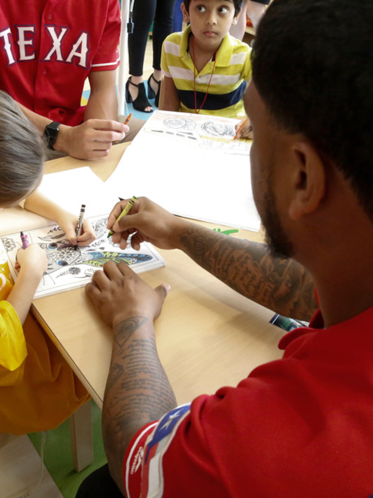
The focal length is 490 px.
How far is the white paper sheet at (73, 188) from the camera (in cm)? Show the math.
Edge pixels: (48, 174), (108, 214)
Real size ≈ 18.2 cm
Size in the image = √((108 - 48)² + (214 - 174)²) = 72 px
Distance from the camera = focal length × real size / size in the image = 490 × 18.2 / 72 = 123.9 cm
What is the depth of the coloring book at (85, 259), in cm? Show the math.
Edge pixels: (12, 279), (152, 245)
Real size ≈ 29.9 cm
Size in the image = √((152 - 12)² + (279 - 245)²) = 144 px
Distance from the camera = focal length × real size / size in the image = 490 × 29.9 / 144 = 101.7 cm
